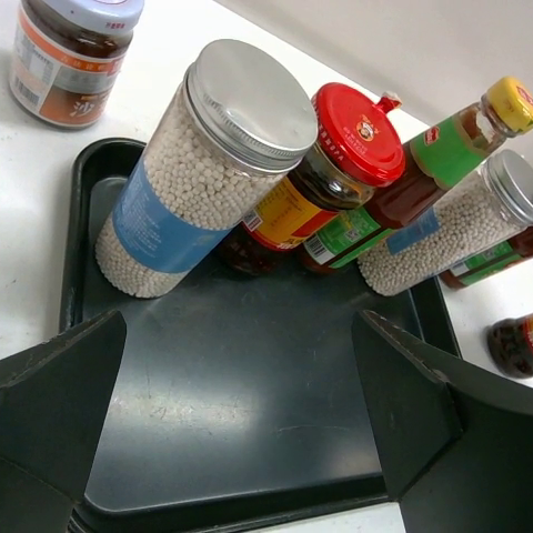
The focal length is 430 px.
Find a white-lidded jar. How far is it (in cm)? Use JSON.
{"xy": [238, 127], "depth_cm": 15.7}
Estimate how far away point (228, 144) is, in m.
0.16
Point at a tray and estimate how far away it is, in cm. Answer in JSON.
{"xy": [238, 430], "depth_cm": 27.0}
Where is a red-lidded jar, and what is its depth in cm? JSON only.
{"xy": [355, 156], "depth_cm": 22.0}
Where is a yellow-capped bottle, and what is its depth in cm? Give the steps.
Pixel: (442, 154)
Edge pixels: (338, 268), (522, 85)
Apparent size = √((522 − 338)² + (268 − 85)²) = 260 px
Real size ≈ 17.4 cm
Depth = focal length × real size / apparent size = 430 × 17.4 / 260 = 28.8 cm
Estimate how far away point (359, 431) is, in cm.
32.2
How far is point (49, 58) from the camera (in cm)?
24.5
